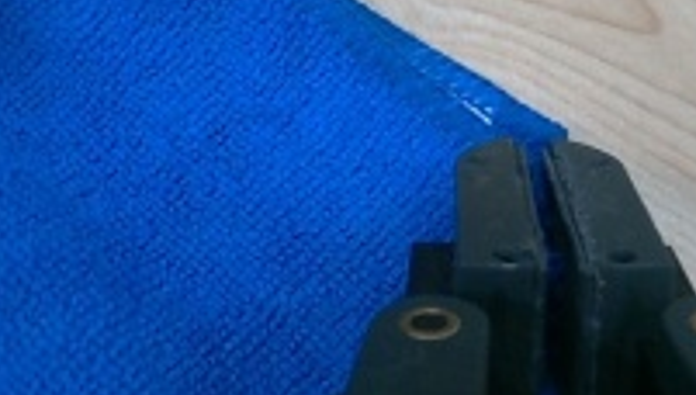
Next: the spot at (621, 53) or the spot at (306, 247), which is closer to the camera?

The spot at (306, 247)

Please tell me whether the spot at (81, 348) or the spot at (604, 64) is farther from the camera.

The spot at (604, 64)

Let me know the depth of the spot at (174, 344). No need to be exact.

~10 cm

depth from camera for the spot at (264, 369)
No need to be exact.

~9 cm

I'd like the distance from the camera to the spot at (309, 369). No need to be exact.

~9 cm

